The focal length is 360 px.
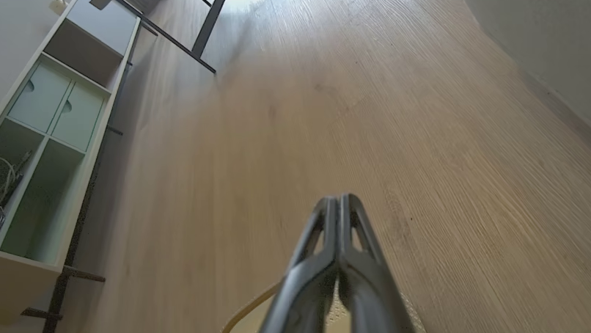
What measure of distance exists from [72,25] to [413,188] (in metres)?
1.952

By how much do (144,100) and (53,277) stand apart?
101.3 cm

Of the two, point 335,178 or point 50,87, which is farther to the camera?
point 50,87

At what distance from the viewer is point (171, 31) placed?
2.199m

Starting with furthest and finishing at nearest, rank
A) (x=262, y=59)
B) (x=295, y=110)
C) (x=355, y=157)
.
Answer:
(x=262, y=59) → (x=295, y=110) → (x=355, y=157)

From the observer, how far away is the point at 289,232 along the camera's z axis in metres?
0.756

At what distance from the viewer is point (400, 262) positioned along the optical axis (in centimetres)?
53.9

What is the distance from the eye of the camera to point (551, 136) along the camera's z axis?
447 millimetres

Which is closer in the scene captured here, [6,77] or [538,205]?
[538,205]

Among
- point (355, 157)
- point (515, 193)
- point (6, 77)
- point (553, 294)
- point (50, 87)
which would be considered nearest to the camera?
point (553, 294)

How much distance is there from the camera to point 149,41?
98.75 inches

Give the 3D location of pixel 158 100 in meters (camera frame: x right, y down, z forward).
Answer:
(-0.659, -0.322, 1.813)

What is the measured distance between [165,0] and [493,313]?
118.04 inches

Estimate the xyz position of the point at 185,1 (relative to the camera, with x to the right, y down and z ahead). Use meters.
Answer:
(-0.689, -1.039, 2.294)

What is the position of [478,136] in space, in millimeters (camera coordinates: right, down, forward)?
(279, -45, 526)

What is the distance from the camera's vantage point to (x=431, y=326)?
1.532 ft

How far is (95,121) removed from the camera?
65.28 inches

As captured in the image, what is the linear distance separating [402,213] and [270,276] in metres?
0.312

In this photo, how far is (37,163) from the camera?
1.382 metres

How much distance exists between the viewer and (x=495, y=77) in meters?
0.545

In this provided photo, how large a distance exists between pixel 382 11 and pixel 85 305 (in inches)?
54.73

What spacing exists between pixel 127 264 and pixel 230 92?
65.7 centimetres

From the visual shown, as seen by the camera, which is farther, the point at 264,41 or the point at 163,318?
the point at 264,41
